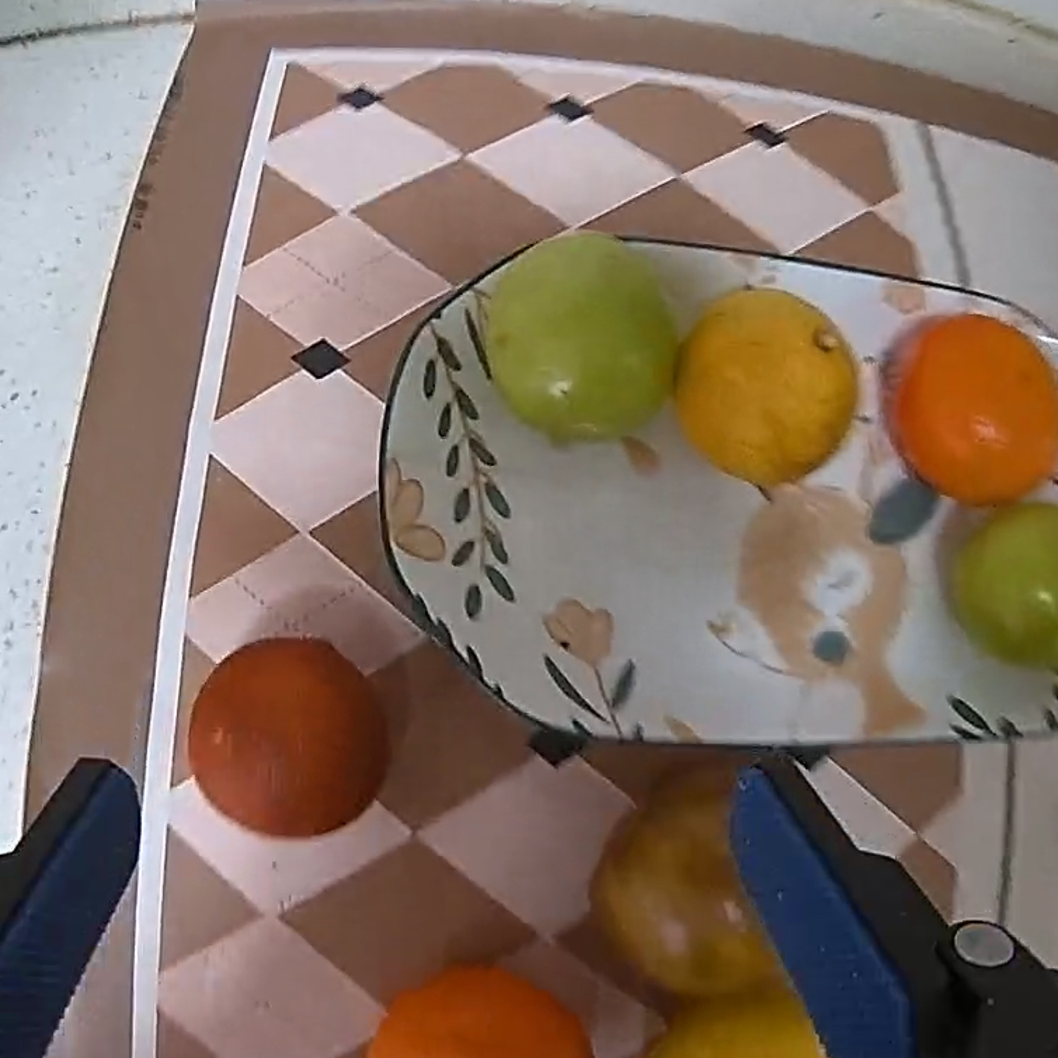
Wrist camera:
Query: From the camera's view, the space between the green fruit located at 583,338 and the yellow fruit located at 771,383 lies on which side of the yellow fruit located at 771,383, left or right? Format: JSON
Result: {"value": "left"}
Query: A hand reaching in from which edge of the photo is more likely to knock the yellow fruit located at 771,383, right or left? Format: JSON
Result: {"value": "right"}
